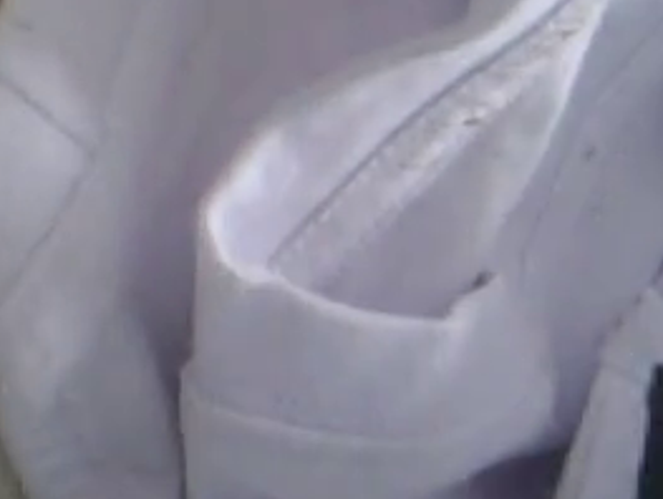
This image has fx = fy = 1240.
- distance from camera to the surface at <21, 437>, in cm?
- 14.9cm
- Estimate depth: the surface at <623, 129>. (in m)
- 0.213m
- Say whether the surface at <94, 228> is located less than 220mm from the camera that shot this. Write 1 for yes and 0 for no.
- 1
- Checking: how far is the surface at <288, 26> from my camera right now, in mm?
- 170mm
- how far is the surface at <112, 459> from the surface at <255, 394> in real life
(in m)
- 0.021m
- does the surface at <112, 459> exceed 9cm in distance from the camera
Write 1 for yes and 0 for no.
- 1
